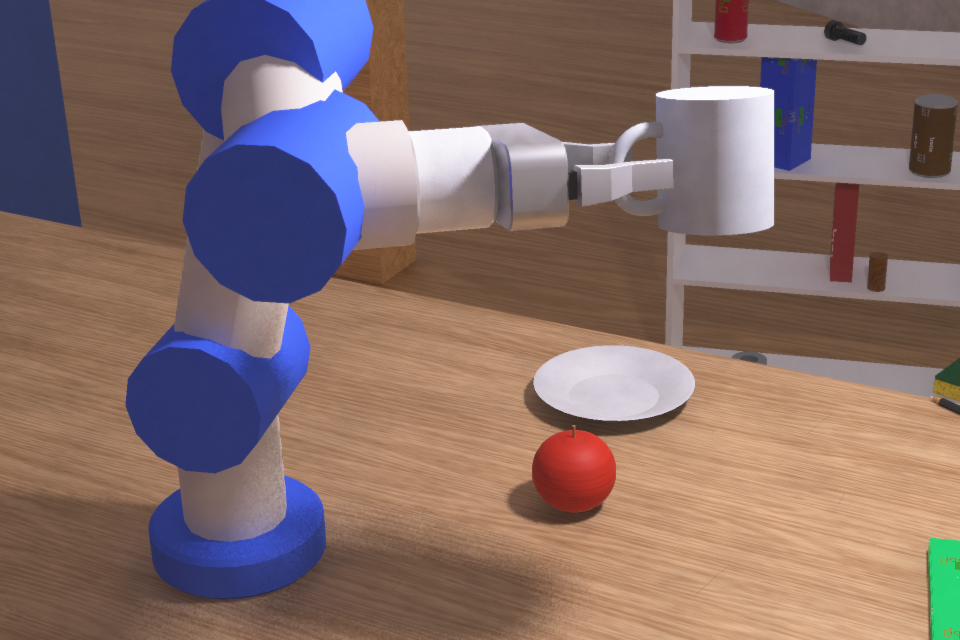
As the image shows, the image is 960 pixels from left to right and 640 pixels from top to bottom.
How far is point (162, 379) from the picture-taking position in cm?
114.1

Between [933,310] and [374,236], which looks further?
[933,310]

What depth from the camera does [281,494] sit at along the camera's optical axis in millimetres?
1228

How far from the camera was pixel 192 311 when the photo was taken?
1.136 meters

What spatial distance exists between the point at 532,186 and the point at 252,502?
14.67 inches

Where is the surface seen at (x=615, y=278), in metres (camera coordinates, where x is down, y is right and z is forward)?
(-0.084, 0.275, 3.312)

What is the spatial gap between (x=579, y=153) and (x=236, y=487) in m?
0.356

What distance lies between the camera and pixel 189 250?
3.695 ft

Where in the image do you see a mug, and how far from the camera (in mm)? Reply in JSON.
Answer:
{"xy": [710, 160], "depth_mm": 1021}

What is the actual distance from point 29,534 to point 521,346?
50.4 centimetres

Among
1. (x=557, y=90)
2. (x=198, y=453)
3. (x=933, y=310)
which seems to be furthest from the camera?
(x=557, y=90)

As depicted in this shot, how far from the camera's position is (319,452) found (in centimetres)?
139.6

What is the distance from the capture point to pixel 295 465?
4.519ft

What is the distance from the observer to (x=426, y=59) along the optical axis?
15.562ft

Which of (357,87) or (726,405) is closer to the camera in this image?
(726,405)

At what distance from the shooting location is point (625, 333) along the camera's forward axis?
3083 millimetres

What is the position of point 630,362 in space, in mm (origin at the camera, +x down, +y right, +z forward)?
(39, 139, 1507)

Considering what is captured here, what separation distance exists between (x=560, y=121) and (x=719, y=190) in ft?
10.538
